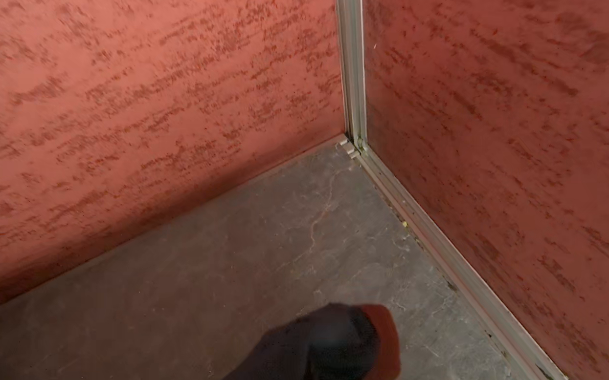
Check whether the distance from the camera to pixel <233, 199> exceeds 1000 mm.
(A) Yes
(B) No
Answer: B
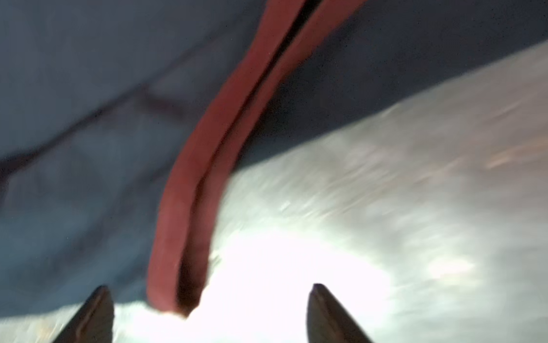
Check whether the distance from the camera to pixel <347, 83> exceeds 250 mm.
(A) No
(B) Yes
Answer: A
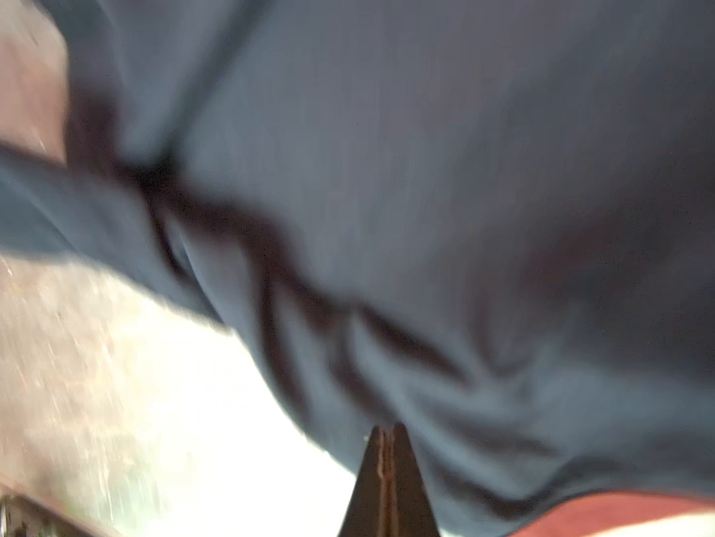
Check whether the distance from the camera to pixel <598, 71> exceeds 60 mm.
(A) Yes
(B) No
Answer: A
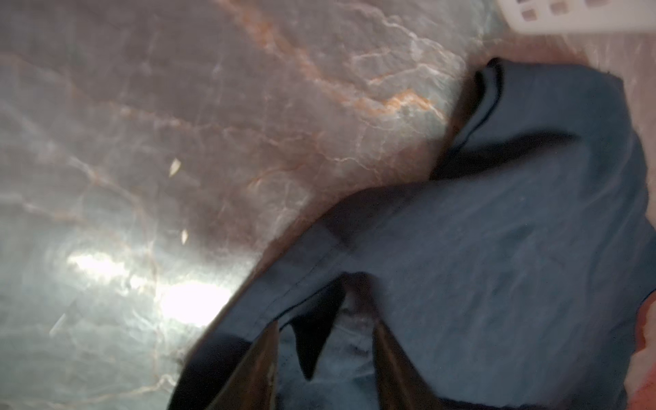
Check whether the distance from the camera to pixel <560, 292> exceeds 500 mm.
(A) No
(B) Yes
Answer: A
